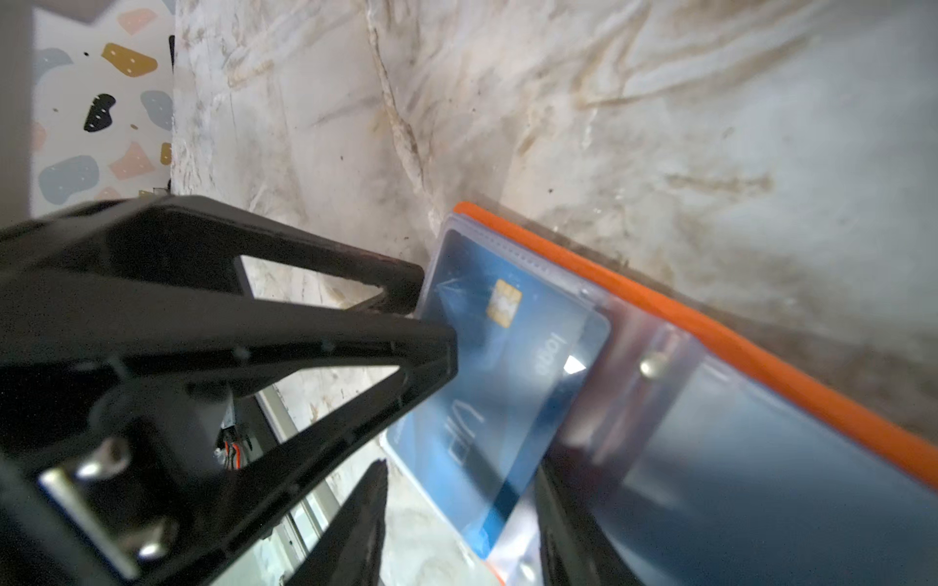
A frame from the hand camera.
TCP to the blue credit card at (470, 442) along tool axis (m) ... 0.010
